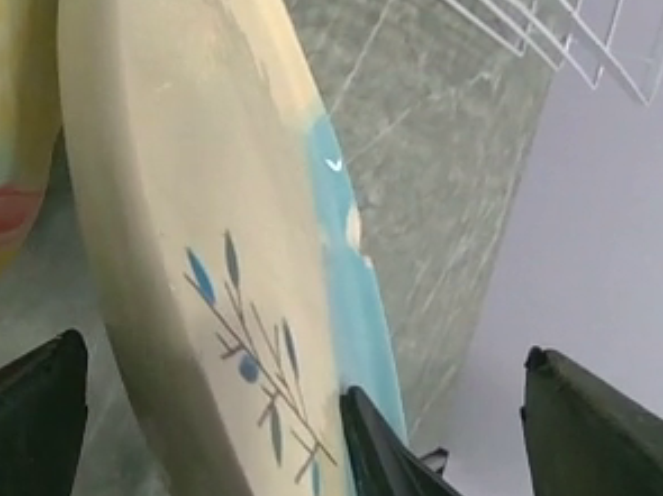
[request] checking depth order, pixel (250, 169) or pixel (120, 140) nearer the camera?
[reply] pixel (120, 140)
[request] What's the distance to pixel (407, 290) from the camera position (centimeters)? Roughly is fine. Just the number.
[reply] 62
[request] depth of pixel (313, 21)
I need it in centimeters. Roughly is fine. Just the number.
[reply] 39
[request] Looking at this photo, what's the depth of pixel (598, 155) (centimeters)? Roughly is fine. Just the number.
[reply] 84
